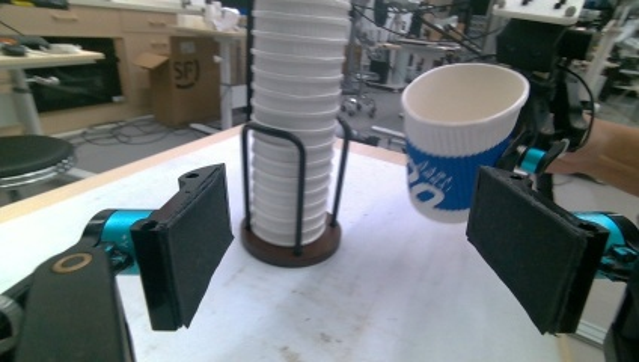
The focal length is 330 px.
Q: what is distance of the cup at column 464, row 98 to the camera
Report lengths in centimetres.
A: 23.9 cm
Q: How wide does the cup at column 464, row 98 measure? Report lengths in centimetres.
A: 6.5 cm
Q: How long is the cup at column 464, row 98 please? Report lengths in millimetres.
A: 114 mm
